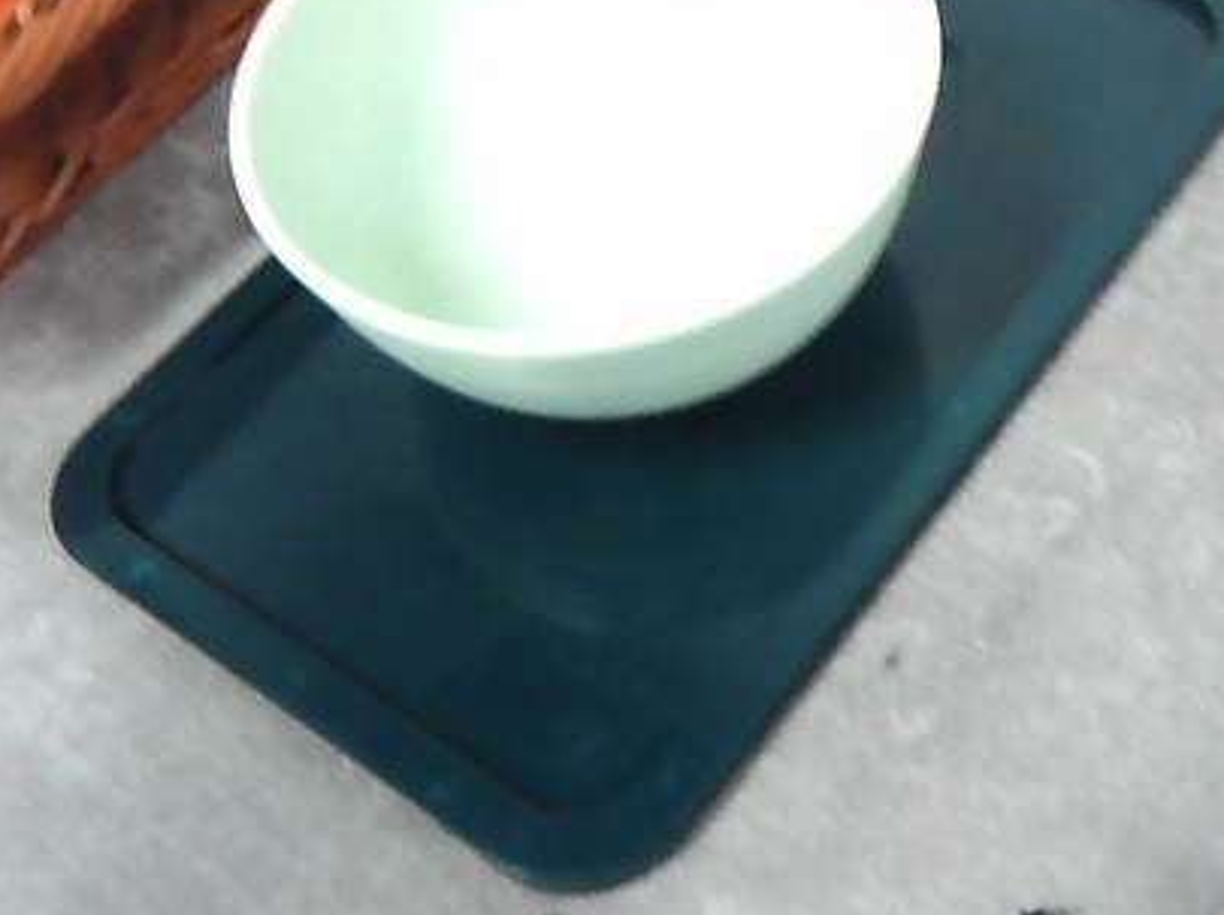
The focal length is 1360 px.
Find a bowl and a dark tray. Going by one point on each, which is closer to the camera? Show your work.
Bowl: pixel (587, 155), depth ≈ 31.1 cm
Dark tray: pixel (554, 623), depth ≈ 27.2 cm
Depths: 27.2 < 31.1
Answer: dark tray
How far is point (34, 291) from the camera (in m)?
0.324
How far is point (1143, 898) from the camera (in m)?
0.244
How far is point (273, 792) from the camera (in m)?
0.266
